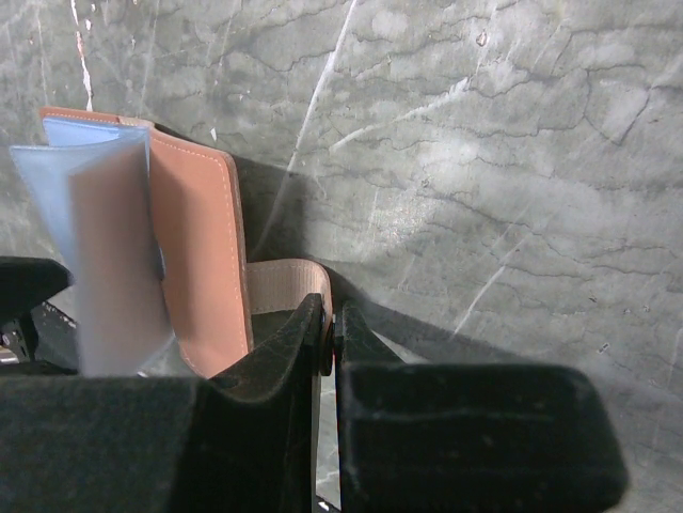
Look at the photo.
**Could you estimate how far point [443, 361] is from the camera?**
13.8 cm.

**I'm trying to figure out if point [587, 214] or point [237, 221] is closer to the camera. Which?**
Point [587, 214].

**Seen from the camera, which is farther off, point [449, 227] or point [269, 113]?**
Point [269, 113].

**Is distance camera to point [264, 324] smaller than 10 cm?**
No.

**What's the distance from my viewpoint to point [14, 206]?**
28.7 cm.

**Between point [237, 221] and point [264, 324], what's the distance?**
6.2 cm.

